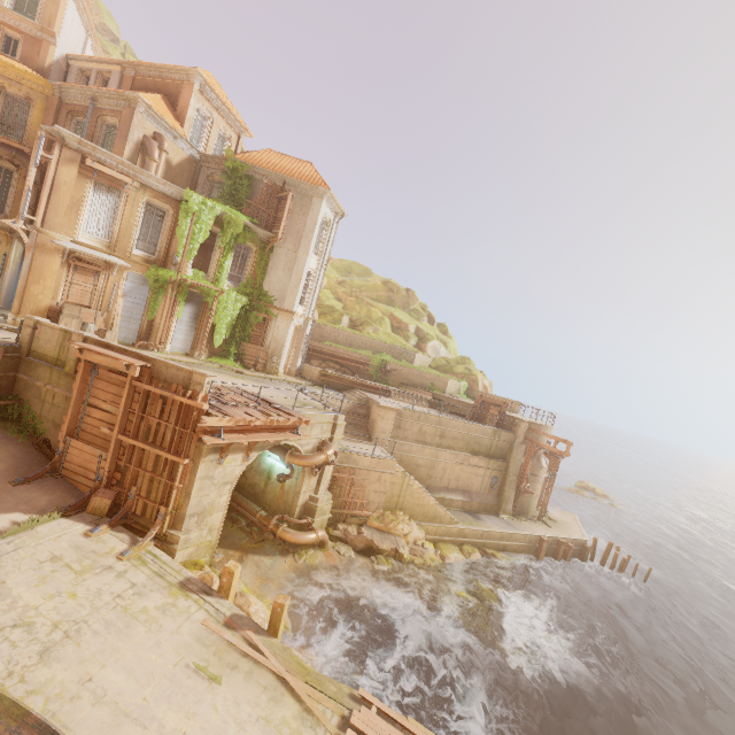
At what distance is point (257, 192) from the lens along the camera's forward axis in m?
24.3

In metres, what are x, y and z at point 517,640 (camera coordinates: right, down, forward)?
(6.58, 11.98, 16.14)

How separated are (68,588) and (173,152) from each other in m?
23.6

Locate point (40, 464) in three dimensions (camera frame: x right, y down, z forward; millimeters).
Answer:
(-11259, 3344, 12664)

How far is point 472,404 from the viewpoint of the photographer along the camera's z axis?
1118 inches

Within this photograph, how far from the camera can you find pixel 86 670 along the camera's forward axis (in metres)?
7.71

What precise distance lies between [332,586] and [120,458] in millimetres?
10028

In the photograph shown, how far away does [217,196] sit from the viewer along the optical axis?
81.7 ft

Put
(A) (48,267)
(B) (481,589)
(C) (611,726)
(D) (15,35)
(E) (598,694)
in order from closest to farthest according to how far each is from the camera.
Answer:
(C) (611,726) < (E) (598,694) < (A) (48,267) < (B) (481,589) < (D) (15,35)

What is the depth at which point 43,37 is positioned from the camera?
21.9 m

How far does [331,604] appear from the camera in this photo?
15.2 metres

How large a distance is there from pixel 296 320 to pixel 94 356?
1485cm

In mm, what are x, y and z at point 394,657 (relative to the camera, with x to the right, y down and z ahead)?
(1009, 10843, 13742)

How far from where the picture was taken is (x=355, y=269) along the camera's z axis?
47281mm

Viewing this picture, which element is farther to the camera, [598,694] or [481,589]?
[481,589]

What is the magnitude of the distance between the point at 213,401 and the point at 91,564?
5555 millimetres

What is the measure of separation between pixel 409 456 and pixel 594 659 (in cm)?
1294

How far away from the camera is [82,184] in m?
17.4

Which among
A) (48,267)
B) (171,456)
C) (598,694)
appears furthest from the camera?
(48,267)

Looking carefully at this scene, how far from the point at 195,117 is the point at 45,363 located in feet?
63.5

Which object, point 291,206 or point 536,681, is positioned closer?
point 536,681

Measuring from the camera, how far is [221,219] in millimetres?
22047
